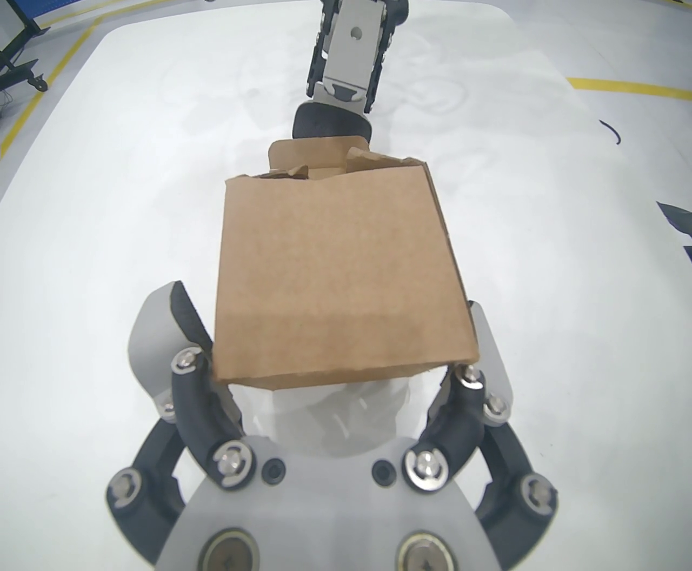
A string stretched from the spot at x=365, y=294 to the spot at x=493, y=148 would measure 231 millimetres.
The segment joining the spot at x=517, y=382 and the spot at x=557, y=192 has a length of 164 millimetres.
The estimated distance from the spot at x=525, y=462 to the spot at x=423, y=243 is 71 millimetres.
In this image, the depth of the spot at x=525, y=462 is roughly 68 millimetres.
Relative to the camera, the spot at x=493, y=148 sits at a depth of 221 millimetres.
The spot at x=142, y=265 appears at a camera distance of 182 millimetres.
